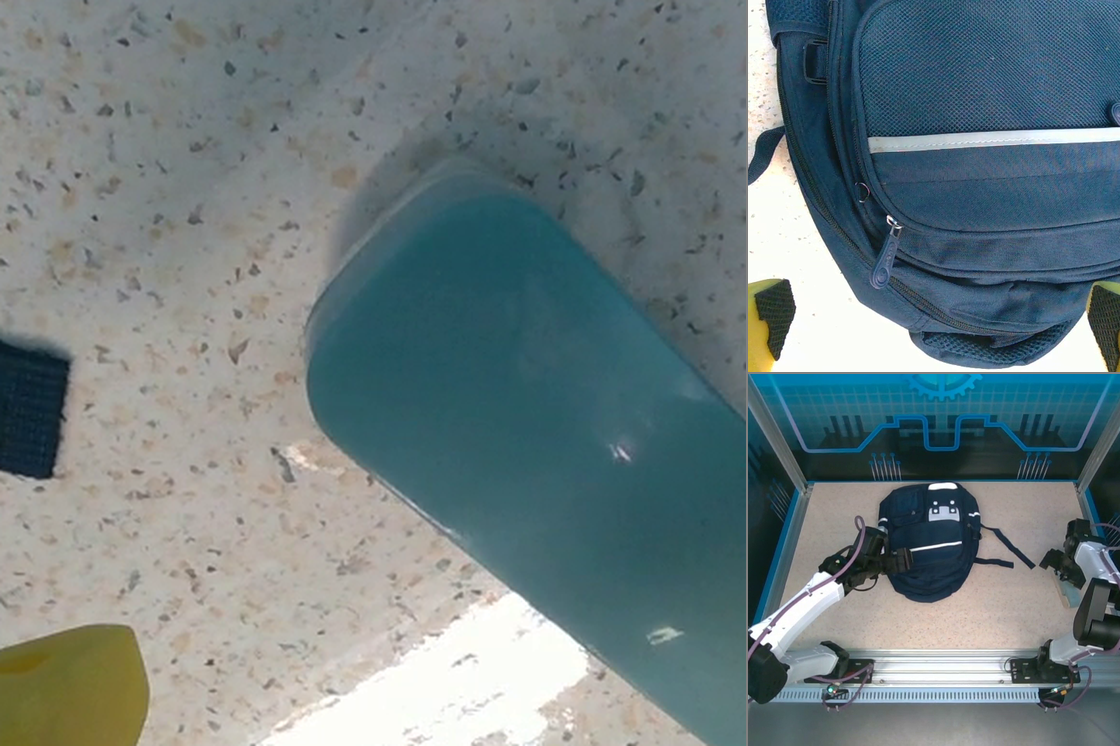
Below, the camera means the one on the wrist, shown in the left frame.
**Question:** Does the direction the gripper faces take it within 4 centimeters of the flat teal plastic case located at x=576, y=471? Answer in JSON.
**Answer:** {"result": true}

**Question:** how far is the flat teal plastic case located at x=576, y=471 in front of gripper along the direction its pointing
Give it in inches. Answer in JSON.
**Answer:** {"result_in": 0.4}

